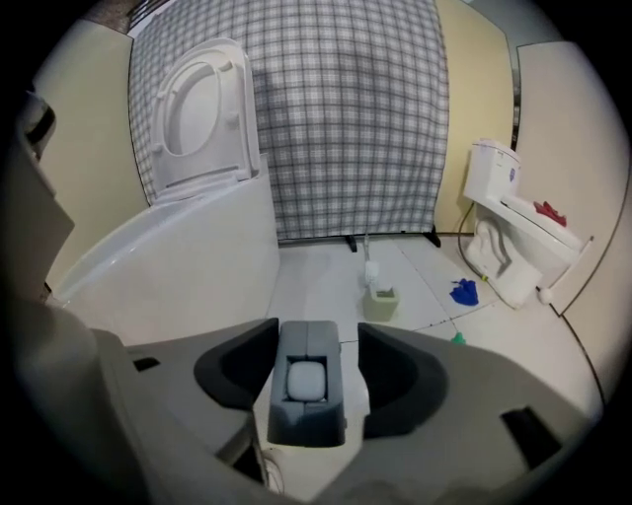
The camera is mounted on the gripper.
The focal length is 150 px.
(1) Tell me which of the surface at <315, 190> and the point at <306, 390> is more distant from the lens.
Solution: surface at <315, 190>
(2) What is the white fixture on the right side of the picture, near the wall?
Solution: It is a toilet with a tank.
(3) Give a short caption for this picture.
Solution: Gripper's view of a mock bathroom
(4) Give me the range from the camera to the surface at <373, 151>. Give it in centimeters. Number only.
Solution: 57.9
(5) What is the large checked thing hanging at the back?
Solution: A plaid fabric curtain
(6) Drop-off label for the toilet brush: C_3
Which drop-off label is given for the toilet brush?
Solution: The toilet brush's drop-off label is C_3.
